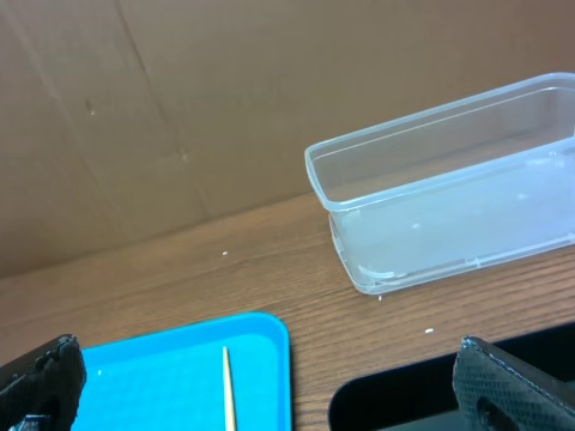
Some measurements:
Input: From the camera's point of view, is the spot at (219, 375) more than 10 centimetres away? Reply YES or NO.
Output: YES.
Input: From the camera's point of view, is the spot at (204, 126) more than 110 centimetres away? Reply YES or NO.
Output: NO.
Input: From the camera's point of view, is the spot at (41, 309) more than 100 centimetres away? Reply YES or NO.
Output: NO.
Input: From the camera's point of view, is the spot at (443, 298) more than 70 centimetres away? Reply YES or NO.
Output: NO.
Input: From the camera's point of view, is the spot at (247, 26) more than 100 centimetres away? Reply YES or NO.
Output: NO.
Input: From the camera's point of view, is the spot at (321, 42) more than 30 centimetres away? Reply YES or NO.
Output: YES.
